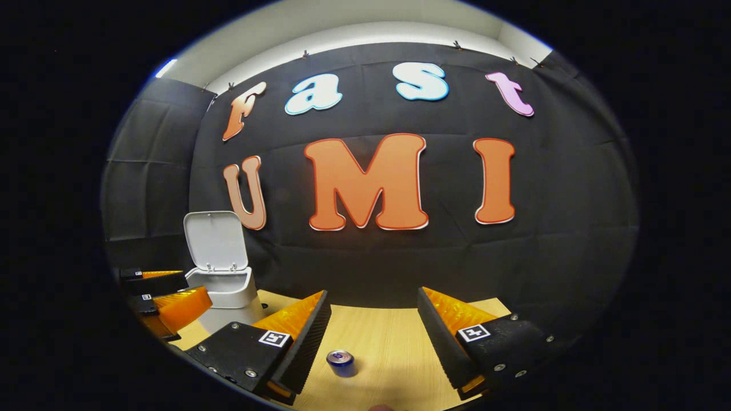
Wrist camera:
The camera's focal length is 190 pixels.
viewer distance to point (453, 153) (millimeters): 450
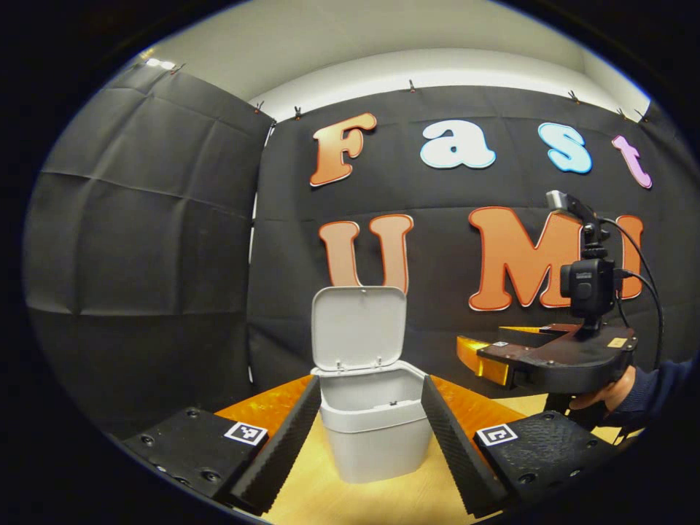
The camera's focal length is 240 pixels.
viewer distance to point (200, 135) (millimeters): 658
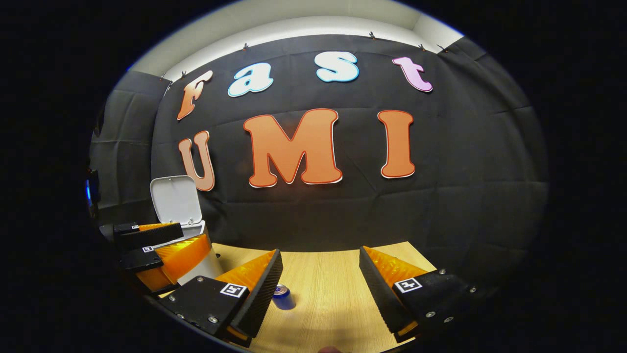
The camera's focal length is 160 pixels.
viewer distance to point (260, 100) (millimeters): 527
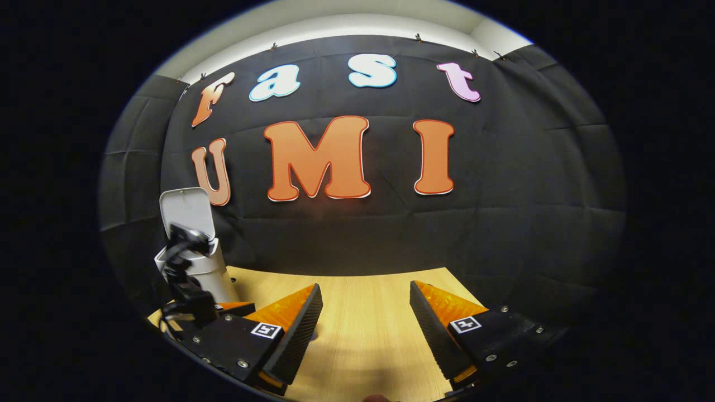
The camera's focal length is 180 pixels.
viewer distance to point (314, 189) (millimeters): 570
